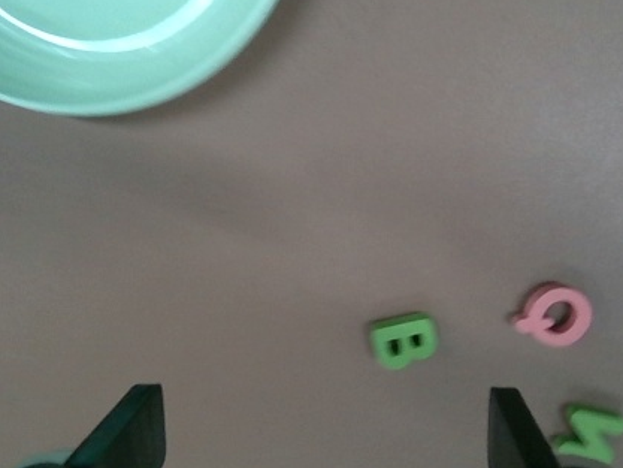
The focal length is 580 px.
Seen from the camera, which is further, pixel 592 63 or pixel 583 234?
pixel 583 234

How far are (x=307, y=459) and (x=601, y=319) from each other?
7.05 inches

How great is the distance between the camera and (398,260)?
29.6 centimetres

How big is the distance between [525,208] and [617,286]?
0.067 meters

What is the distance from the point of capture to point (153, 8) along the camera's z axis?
26.3 cm

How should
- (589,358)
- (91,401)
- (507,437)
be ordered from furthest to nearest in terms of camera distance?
(91,401)
(589,358)
(507,437)

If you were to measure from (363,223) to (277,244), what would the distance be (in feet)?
0.148

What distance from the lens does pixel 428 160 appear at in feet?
0.918

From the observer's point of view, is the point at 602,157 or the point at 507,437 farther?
the point at 602,157

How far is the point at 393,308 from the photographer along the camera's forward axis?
0.304 m

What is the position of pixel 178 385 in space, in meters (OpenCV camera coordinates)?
(-0.071, 0.081, 0.324)

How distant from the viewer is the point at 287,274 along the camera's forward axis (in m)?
0.302

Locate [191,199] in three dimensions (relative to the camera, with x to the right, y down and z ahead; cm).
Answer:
(-5.9, -1.7, 29.3)

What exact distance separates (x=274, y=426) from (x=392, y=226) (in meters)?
0.131

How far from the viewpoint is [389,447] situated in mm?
328

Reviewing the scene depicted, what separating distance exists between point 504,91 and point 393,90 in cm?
5.3

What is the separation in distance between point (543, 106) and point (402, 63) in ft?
0.234

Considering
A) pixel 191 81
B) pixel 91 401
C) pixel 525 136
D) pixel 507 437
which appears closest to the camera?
pixel 507 437

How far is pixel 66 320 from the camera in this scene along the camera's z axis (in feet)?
1.040

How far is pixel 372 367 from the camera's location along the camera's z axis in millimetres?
314

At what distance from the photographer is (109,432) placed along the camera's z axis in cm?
13.1

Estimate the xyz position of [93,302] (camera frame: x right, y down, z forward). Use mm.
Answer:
(-113, 35, 313)

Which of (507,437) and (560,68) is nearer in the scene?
(507,437)
